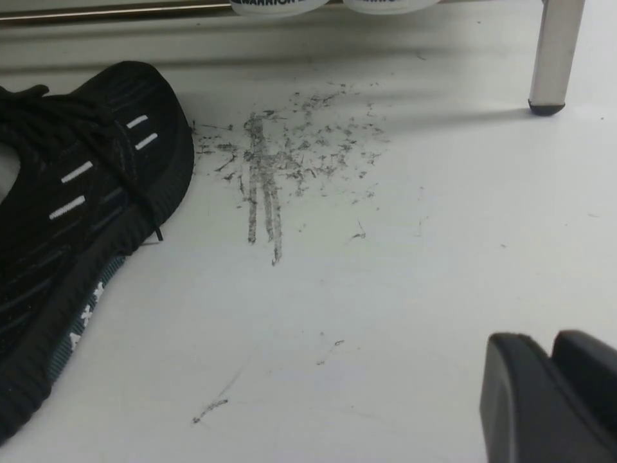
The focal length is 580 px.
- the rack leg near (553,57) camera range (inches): 14.2
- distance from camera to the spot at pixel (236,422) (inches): 9.7
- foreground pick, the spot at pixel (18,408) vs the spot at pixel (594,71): spot at pixel (18,408)
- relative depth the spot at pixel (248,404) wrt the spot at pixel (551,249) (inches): -1.8
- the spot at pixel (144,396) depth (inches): 10.3
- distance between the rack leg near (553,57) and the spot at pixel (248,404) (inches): 10.8
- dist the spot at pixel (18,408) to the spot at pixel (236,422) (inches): 3.7
